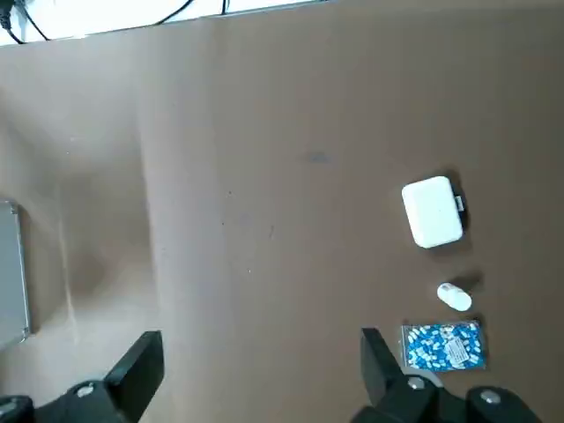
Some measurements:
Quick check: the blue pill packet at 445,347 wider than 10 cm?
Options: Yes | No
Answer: No
